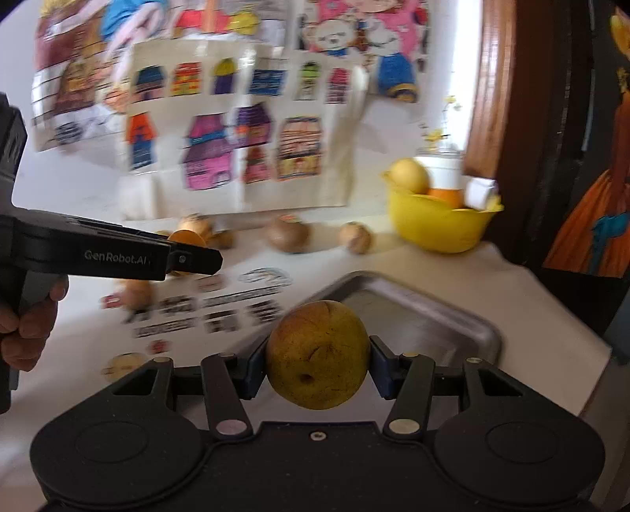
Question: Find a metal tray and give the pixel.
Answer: (465, 327)

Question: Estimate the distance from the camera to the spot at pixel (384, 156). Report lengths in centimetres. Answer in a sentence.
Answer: In this image, the depth of the spot at pixel (384, 156) is roughly 50.0 cm.

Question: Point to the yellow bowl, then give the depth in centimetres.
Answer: (437, 229), 40.3 cm

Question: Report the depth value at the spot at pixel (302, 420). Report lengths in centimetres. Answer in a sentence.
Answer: The camera depth at the spot at pixel (302, 420) is 20.1 cm.

